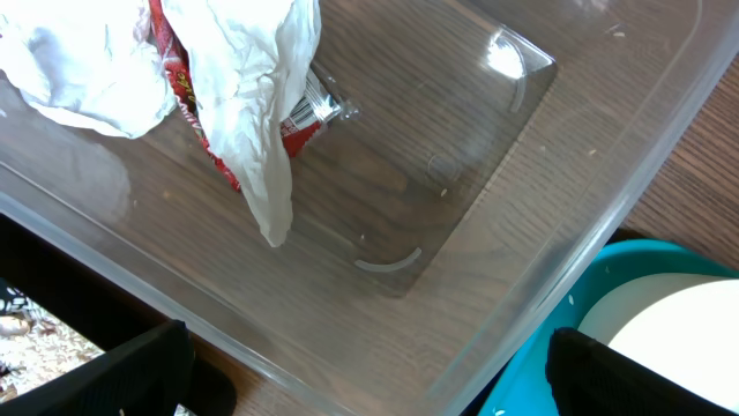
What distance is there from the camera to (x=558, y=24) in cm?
19.2

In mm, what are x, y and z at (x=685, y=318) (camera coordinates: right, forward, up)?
(137, 161, -48)

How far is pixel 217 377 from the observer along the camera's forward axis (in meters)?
0.238

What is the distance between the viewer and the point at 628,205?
0.670 ft

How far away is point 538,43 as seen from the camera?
0.637ft

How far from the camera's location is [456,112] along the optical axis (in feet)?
0.663

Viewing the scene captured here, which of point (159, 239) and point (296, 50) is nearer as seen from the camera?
point (296, 50)

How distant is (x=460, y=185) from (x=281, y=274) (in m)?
0.116

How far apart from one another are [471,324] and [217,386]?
6.45 inches

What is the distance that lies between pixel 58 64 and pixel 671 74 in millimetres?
315

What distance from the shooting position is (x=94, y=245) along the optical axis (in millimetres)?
228

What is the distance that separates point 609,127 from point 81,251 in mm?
315

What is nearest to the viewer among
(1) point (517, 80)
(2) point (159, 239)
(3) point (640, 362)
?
(3) point (640, 362)

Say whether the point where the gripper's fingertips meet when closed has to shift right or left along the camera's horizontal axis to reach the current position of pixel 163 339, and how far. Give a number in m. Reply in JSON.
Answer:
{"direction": "left", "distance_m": 0.046}

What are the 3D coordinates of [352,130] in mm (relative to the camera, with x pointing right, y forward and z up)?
(-10, 207, 43)

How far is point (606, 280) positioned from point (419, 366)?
117mm

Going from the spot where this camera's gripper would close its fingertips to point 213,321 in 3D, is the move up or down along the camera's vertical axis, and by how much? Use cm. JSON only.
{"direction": "down", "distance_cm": 3.6}

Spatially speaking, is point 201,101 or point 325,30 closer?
point 201,101

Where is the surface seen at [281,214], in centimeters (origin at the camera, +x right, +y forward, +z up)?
(-4.0, 16.7, -0.2)

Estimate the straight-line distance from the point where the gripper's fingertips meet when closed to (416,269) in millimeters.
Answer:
125

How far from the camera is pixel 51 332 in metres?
0.227

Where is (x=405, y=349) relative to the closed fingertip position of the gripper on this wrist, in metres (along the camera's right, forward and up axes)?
(0.022, 0.131, -0.051)

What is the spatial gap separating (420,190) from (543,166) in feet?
0.222

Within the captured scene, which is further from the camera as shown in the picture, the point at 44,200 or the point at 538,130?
the point at 44,200

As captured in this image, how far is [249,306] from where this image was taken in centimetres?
22.8

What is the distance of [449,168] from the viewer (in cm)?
20.7

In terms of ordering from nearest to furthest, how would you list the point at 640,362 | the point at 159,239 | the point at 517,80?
the point at 640,362, the point at 517,80, the point at 159,239
